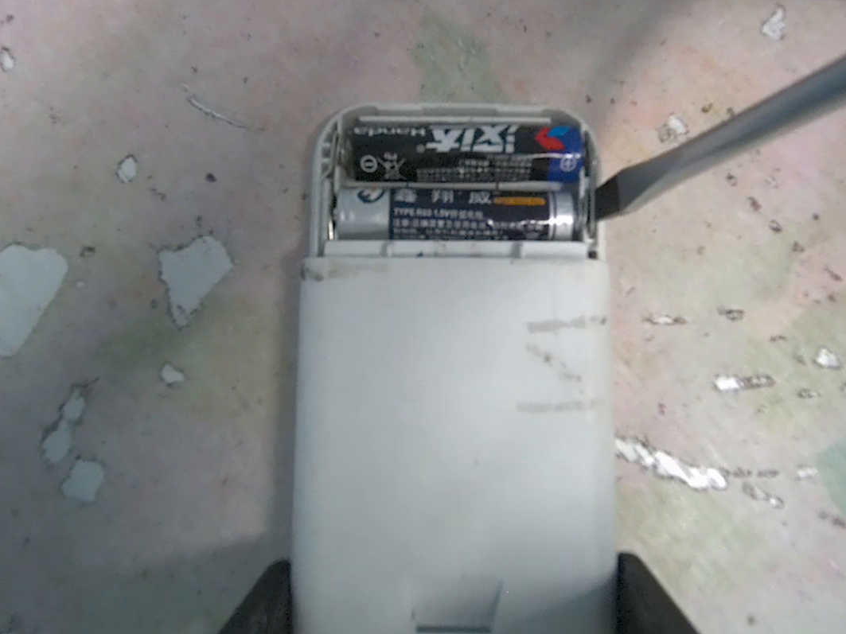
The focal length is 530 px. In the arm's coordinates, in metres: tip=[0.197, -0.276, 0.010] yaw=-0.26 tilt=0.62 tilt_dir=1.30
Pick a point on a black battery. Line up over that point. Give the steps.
Black battery: at (463, 153)
Going straight down, the gripper lands at: (444, 582)
Gap right in the image ≈ 0.003 m
Gap up in the image ≈ 0.070 m
Image right, in the arm's axes = (cos(yaw), sin(yaw)) = (cos(-0.26), sin(-0.26)) = (0.966, -0.257)
Image up, in the arm's axes = (-sin(yaw), cos(yaw)) = (0.257, 0.966)
Move = gap right * image right + gap up * image up = 0.003 * (0.966, -0.257) + 0.070 * (0.257, 0.966) = (0.021, 0.067) m
New position = tip + move = (0.197, -0.276) + (0.021, 0.067) = (0.218, -0.209) m
Length of the move = sqrt(0.021^2 + 0.067^2) = 0.070 m
Already lined up (within 0.02 m)? 0.070 >= 0.02, so no
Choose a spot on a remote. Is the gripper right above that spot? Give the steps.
Remote: at (451, 413)
Going straight down, the gripper lands at: (444, 582)
Gap right in the image ≈ 0.001 m
Gap up in the image ≈ 0.028 m
Image right, in the arm's axes = (cos(yaw), sin(yaw)) = (cos(-0.26), sin(-0.26)) = (0.966, -0.257)
Image up, in the arm's axes = (-sin(yaw), cos(yaw)) = (0.257, 0.966)
Move = gap right * image right + gap up * image up = 0.001 * (0.966, -0.257) + 0.028 * (0.257, 0.966) = (0.008, 0.027) m
New position = tip + move = (0.197, -0.276) + (0.008, 0.027) = (0.205, -0.249) m
Length of the move = sqrt(0.008^2 + 0.027^2) = 0.028 m
Lined up (within 0.02 m)? 0.028 >= 0.02, so no
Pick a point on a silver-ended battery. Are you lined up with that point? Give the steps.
Silver-ended battery: at (454, 218)
Going straight down, the gripper lands at: (444, 582)
Gap right in the image ≈ 0.001 m
Gap up in the image ≈ 0.058 m
Image right, in the arm's axes = (cos(yaw), sin(yaw)) = (cos(-0.26), sin(-0.26)) = (0.966, -0.257)
Image up, in the arm's axes = (-sin(yaw), cos(yaw)) = (0.257, 0.966)
Move = gap right * image right + gap up * image up = 0.001 * (0.966, -0.257) + 0.058 * (0.257, 0.966) = (0.016, 0.056) m
New position = tip + move = (0.197, -0.276) + (0.016, 0.056) = (0.213, -0.220) m
Length of the move = sqrt(0.016^2 + 0.056^2) = 0.058 m
Lined up (within 0.02 m)? 0.058 >= 0.02, so no
